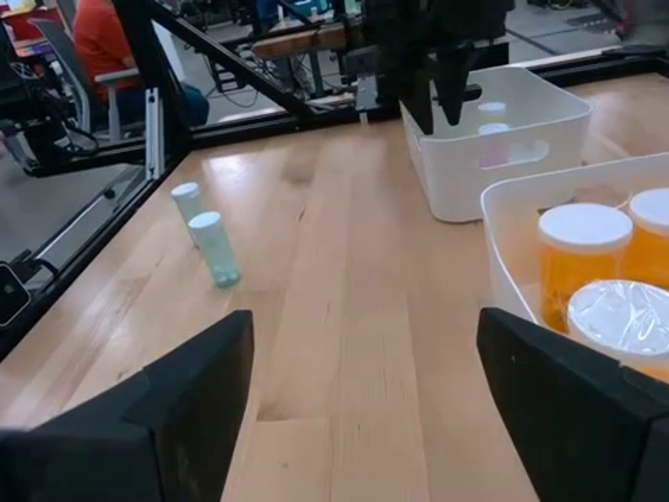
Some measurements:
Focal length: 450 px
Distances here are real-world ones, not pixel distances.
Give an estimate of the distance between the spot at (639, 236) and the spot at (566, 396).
around 22.0 cm
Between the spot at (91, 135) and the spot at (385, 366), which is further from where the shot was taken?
the spot at (91, 135)
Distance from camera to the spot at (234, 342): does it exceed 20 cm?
no
